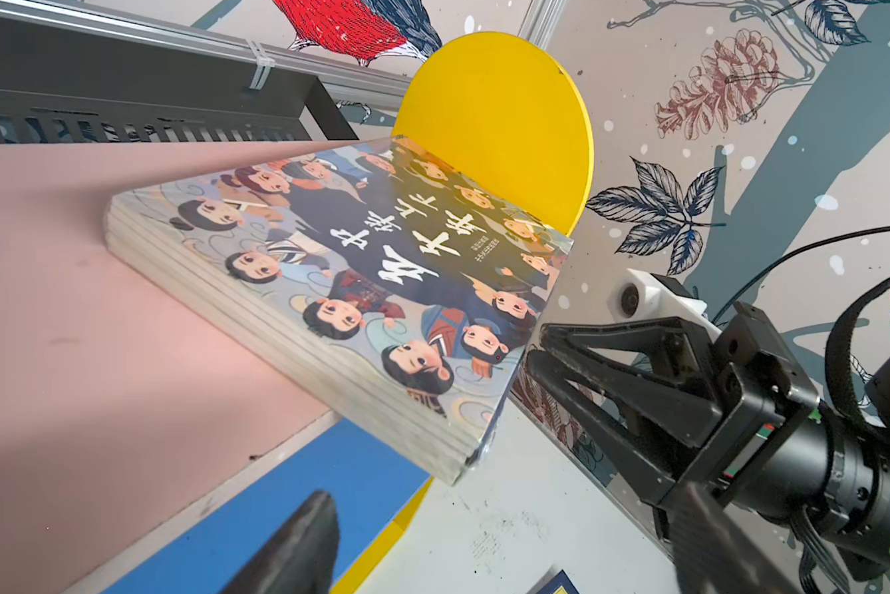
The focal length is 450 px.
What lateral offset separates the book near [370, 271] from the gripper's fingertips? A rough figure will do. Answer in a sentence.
That's 6 centimetres left.
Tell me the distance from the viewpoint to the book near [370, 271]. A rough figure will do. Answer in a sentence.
It's about 22 centimetres away.
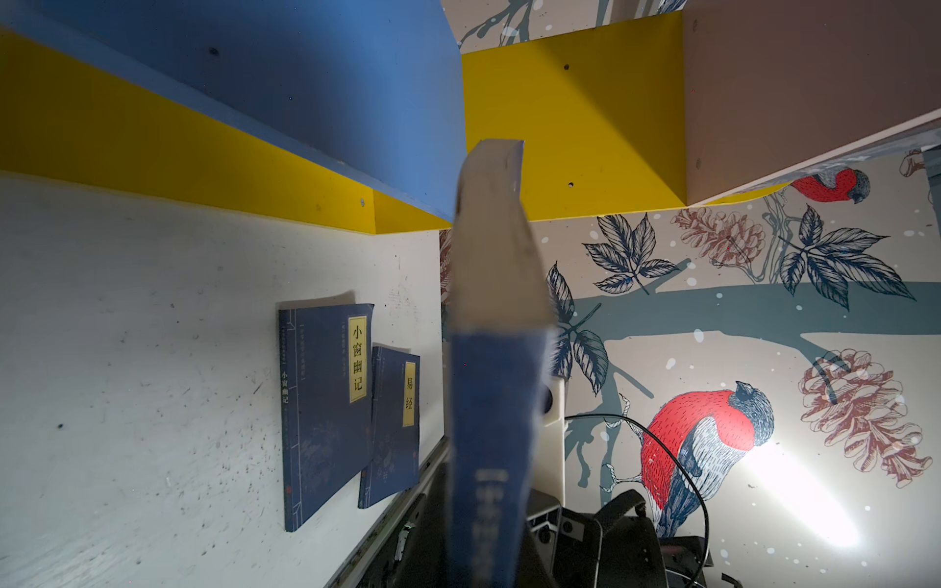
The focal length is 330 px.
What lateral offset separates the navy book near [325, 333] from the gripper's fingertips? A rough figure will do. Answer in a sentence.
That's 15 centimetres left.
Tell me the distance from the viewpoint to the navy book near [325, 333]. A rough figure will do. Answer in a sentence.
It's about 34 centimetres away.
